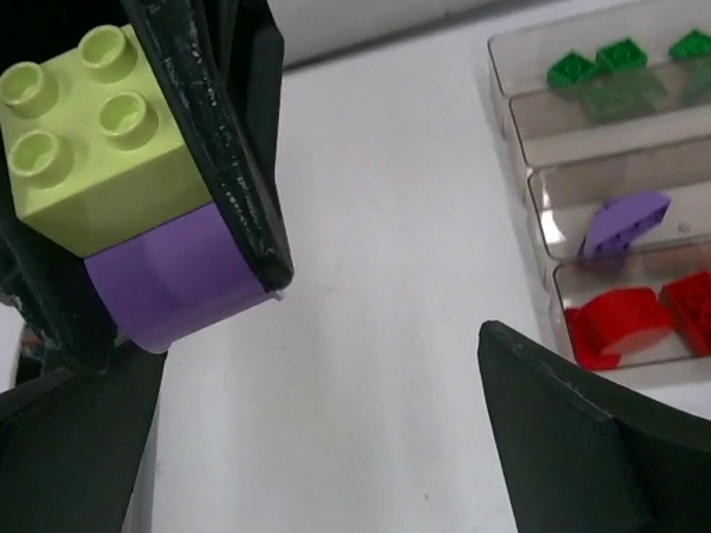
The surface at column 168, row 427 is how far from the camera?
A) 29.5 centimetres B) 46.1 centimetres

B) 46.1 centimetres

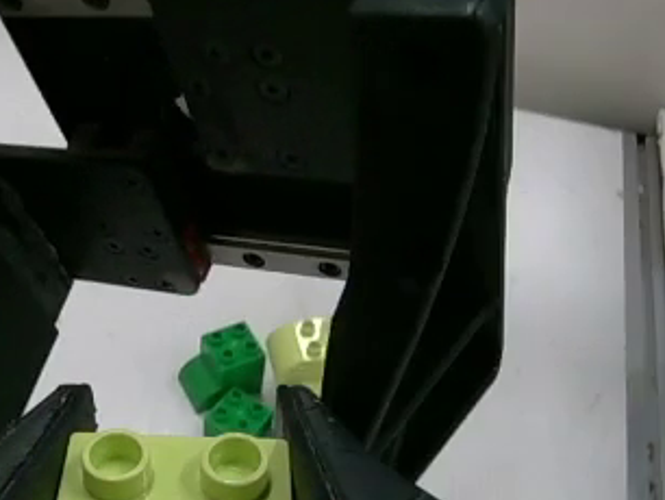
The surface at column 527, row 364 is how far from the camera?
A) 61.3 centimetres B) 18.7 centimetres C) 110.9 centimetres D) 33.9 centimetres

A) 61.3 centimetres

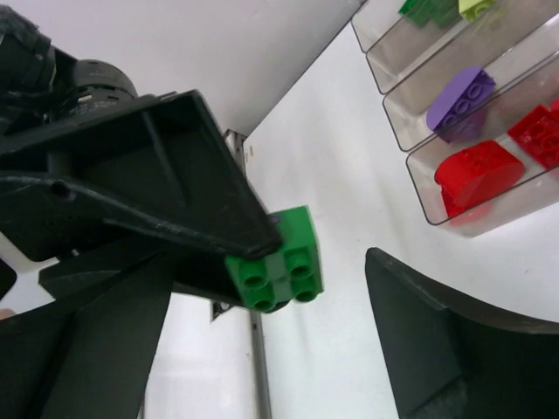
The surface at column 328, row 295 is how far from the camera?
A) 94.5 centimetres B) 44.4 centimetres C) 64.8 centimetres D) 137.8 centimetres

B) 44.4 centimetres

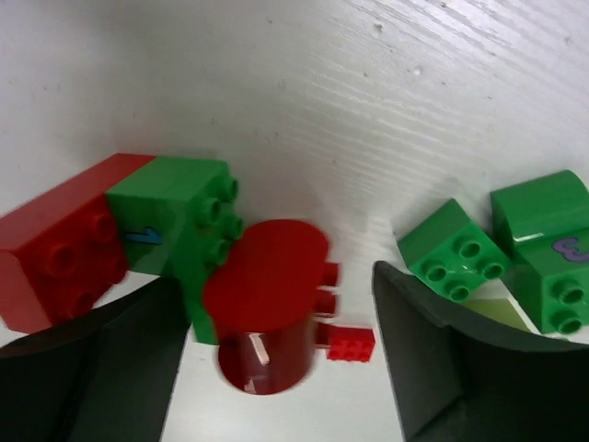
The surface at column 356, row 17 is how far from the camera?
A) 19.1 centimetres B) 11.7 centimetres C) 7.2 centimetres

B) 11.7 centimetres

